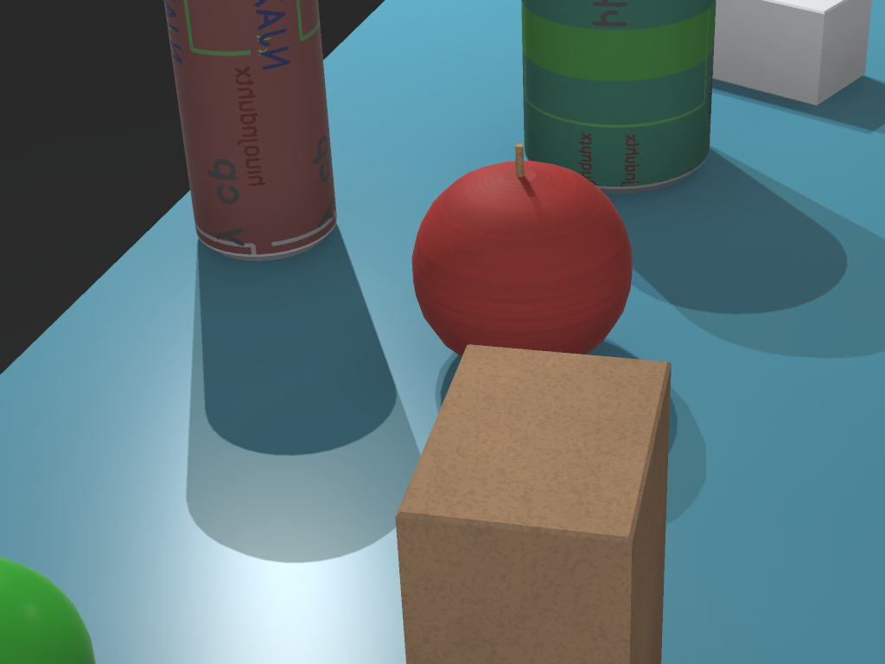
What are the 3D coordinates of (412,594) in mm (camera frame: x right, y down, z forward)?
(-6, 53, 331)

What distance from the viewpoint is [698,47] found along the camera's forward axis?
0.614 m

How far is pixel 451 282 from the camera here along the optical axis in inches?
19.64

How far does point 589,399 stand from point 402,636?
107 mm

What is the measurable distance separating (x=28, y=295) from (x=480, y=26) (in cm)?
128.2

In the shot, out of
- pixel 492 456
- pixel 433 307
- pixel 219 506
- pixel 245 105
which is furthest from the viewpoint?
pixel 245 105

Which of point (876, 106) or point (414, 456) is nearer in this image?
point (414, 456)

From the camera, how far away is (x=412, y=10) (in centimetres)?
81.7

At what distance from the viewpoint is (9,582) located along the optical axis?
1.210 feet

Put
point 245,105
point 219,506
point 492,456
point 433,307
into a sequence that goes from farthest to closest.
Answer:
point 245,105, point 433,307, point 219,506, point 492,456

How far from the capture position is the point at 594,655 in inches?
12.91

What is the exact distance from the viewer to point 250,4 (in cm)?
54.8

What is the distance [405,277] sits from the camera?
588 millimetres

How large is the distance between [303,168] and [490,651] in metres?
0.288

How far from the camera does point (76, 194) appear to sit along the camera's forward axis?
2.191m

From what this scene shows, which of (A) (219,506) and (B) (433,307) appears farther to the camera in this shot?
(B) (433,307)

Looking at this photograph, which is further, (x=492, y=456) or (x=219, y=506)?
(x=219, y=506)

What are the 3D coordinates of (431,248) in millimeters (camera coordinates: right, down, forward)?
(-3, -26, 506)

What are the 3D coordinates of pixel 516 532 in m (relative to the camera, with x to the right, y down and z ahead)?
(0.014, 0.038, 0.316)

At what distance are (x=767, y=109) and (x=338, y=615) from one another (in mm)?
353

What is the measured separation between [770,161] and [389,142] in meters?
0.156

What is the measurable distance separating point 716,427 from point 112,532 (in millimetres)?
182

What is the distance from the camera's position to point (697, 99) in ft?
2.055
